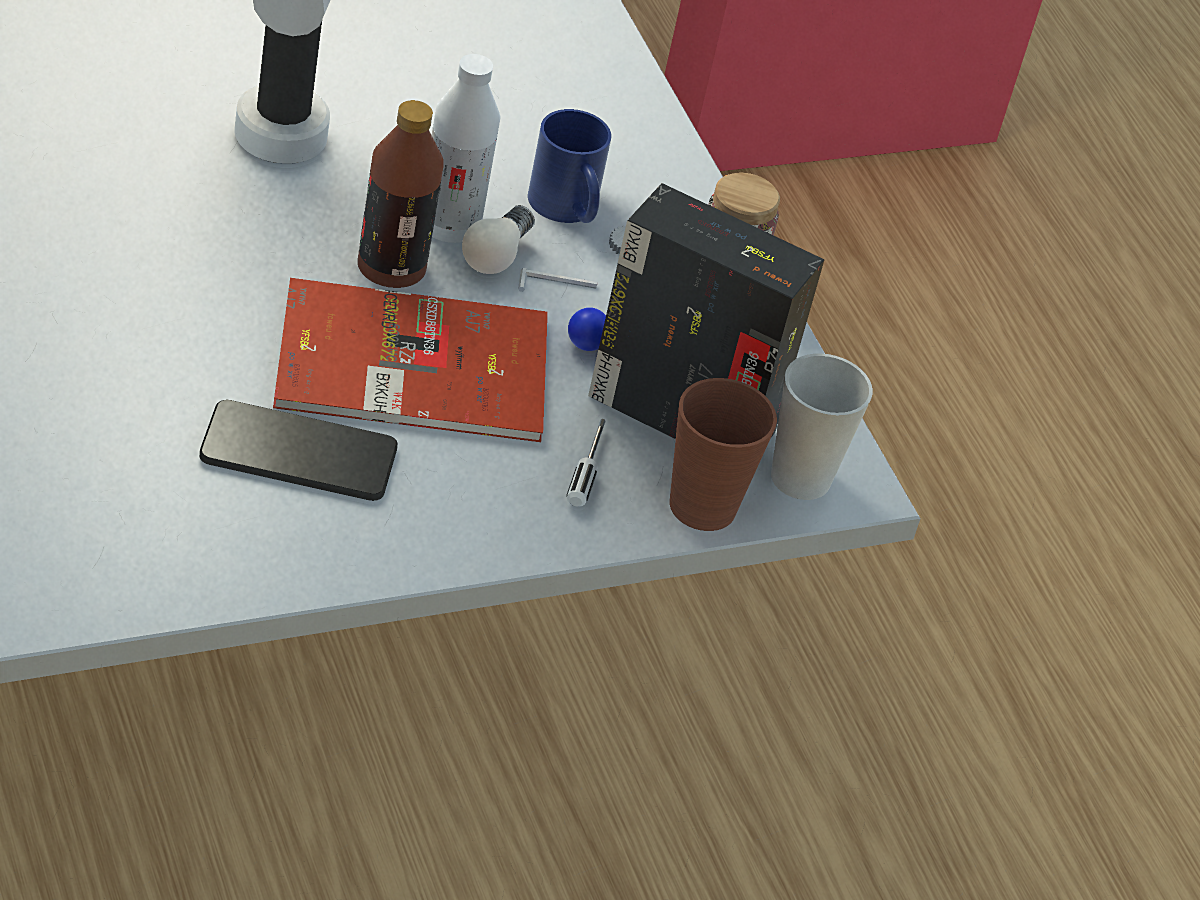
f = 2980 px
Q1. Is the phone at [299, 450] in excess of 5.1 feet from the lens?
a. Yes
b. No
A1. a.

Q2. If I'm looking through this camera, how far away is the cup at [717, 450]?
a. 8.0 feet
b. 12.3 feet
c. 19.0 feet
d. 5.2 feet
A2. a.

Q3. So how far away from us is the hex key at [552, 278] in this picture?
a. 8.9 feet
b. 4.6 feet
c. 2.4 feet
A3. a.

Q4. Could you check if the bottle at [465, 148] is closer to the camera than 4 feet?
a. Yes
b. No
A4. b.

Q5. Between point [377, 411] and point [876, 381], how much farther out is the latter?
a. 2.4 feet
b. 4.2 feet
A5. b.

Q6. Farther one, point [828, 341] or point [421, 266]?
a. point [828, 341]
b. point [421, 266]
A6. a.

